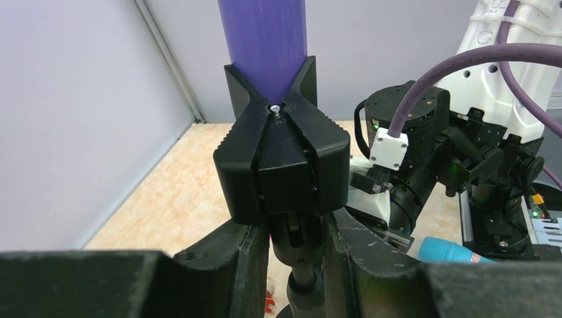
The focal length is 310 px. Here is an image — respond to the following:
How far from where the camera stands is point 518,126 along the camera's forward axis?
342mm

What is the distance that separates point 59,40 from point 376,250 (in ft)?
2.521

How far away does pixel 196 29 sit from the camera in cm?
79.9

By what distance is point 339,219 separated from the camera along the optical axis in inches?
4.05

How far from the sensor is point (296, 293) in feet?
0.457

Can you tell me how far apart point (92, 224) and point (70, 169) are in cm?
13.5

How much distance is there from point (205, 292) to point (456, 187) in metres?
0.306

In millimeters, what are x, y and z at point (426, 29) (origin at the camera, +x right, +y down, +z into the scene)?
(297, -264, 613)

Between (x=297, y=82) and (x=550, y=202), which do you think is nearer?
(x=297, y=82)

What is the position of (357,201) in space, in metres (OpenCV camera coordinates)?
(0.053, 0.030, 0.212)

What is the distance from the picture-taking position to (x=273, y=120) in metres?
0.106

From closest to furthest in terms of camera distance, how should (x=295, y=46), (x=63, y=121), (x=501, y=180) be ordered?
(x=295, y=46) → (x=501, y=180) → (x=63, y=121)

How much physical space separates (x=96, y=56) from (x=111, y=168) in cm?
25.6

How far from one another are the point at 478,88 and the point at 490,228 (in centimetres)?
25.2

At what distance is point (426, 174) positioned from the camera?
0.277 meters

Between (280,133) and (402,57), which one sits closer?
(280,133)

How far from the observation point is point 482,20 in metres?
0.276

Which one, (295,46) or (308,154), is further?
(295,46)

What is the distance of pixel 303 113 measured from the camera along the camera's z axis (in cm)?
10.4

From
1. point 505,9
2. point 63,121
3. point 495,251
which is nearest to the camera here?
point 505,9

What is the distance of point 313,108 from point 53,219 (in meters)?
0.721

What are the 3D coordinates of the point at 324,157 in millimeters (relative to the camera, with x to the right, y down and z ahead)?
(12, 0, 86)

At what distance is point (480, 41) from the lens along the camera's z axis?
0.914ft
